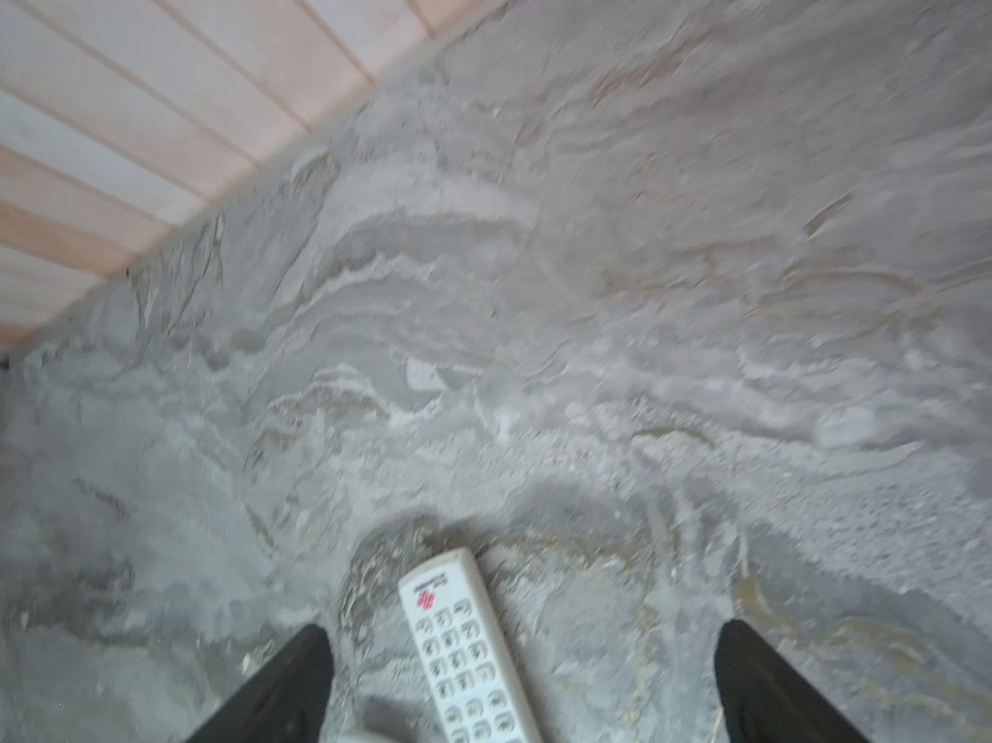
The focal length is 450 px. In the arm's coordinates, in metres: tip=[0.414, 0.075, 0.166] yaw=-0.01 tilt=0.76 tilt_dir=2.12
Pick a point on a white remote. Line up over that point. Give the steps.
White remote: pixel (490, 726)
Where the gripper would land: (648, 541)
Gap right in the image ≈ -0.084 m
Gap up in the image ≈ -0.094 m
Image right, in the arm's axes = (cos(yaw), sin(yaw)) = (cos(-0.01), sin(-0.01)) = (1.000, -0.010)
Image up, in the arm's axes = (-sin(yaw), cos(yaw)) = (0.010, 1.000)
Move = gap right * image right + gap up * image up = -0.084 * (1.000, -0.010) + (-0.094) * (0.010, 1.000) = (-0.085, -0.093) m
Goal = tip + move = (0.414, 0.075) + (-0.085, -0.093) = (0.329, -0.018) m
Length of the move = sqrt((-0.085)^2 + (-0.093)^2) = 0.126 m
Lined up to begin with (within 0.02 m)? 0.126 >= 0.02, so no
